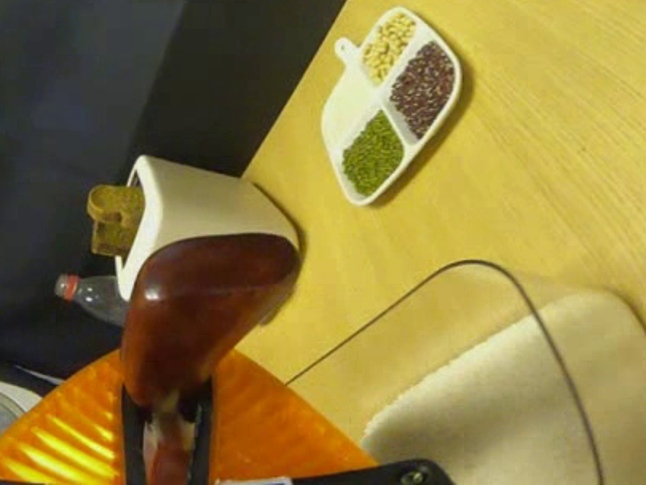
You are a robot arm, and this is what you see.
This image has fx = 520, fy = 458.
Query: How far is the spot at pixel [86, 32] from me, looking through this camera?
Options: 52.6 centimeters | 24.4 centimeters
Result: 52.6 centimeters
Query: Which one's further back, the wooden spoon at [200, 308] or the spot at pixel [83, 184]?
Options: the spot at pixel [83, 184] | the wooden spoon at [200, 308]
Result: the spot at pixel [83, 184]
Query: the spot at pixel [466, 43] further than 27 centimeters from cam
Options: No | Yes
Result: Yes
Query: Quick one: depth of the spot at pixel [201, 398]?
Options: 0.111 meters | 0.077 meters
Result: 0.111 meters
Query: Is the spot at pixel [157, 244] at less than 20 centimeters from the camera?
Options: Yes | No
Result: No
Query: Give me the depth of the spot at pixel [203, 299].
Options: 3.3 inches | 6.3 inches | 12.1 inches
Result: 3.3 inches
